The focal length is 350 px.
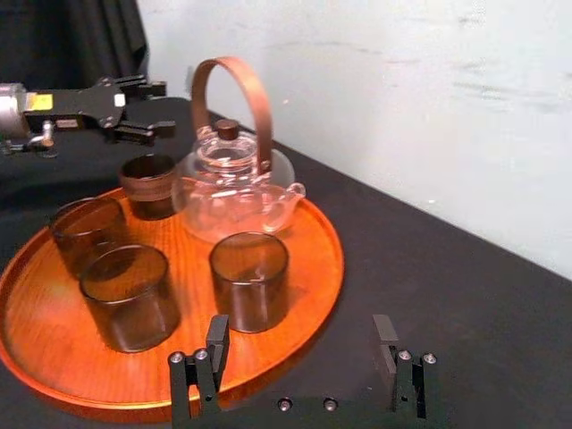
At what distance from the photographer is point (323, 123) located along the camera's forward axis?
556 mm

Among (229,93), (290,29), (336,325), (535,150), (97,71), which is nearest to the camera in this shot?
(336,325)

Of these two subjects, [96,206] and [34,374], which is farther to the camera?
[96,206]

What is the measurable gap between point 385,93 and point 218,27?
1.325 feet

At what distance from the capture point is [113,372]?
10.34 inches

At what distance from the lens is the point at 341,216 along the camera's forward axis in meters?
0.448

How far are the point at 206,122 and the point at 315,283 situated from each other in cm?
22.7

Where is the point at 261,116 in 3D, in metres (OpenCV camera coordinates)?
(-0.024, -0.093, 0.318)

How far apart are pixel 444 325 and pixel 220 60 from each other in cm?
31.3

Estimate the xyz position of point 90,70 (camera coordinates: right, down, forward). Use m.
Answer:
(-0.546, -0.414, 0.963)

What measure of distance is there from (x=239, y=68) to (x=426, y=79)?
0.732ft

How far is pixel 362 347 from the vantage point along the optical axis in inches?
11.32

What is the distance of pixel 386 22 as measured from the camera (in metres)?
0.415

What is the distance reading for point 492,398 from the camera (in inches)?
9.95

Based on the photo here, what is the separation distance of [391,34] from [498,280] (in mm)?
302

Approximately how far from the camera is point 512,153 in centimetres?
36.1

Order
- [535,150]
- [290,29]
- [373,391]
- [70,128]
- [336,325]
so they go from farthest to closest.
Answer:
[290,29]
[70,128]
[535,150]
[336,325]
[373,391]

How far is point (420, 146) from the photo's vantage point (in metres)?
0.439

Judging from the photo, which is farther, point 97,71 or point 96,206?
point 97,71

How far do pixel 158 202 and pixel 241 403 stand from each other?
0.842 ft

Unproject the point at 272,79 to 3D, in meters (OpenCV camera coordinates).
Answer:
(-0.028, -0.245, 0.611)

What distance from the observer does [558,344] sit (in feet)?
0.954

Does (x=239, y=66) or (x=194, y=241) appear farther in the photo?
(x=194, y=241)
